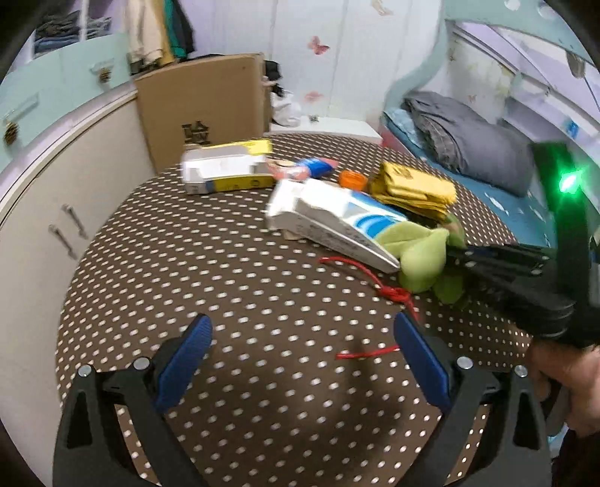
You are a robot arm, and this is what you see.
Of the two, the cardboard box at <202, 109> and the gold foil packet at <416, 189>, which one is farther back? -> cardboard box
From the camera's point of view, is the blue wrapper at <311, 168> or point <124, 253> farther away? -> blue wrapper at <311, 168>
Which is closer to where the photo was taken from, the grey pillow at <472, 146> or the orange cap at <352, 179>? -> orange cap
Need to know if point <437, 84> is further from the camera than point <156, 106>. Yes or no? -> yes
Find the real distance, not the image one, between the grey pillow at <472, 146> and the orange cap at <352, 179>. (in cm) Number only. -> 106.8
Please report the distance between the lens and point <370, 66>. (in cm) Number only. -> 105.3
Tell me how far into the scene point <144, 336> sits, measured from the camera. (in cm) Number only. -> 12.8
